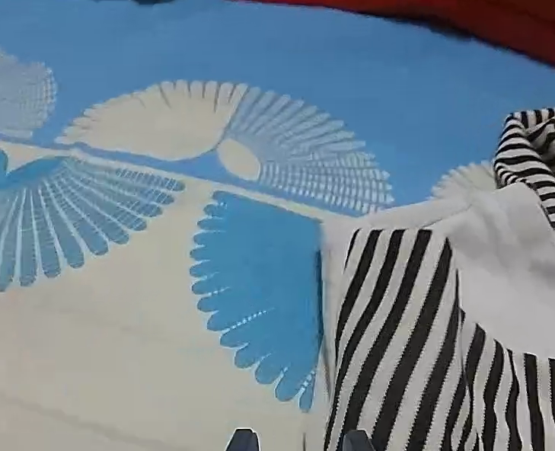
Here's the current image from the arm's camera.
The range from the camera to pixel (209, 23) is 0.655 m.
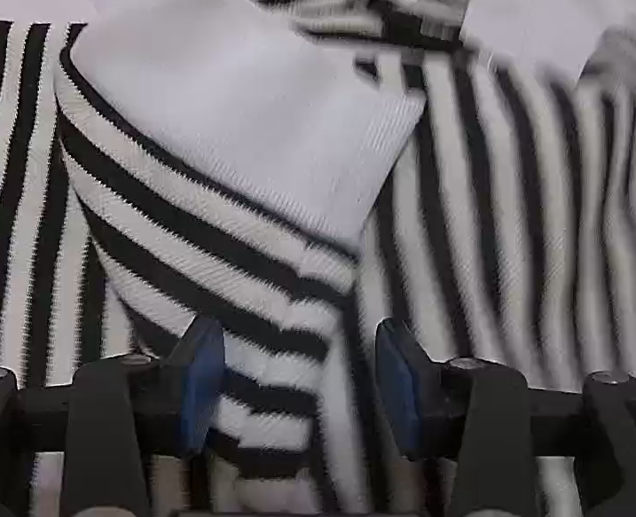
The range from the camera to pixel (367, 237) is 0.194 m.
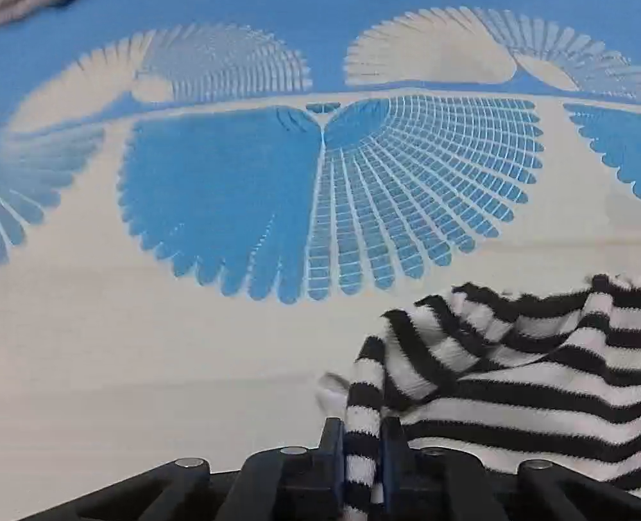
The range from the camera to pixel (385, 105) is 0.302 m.
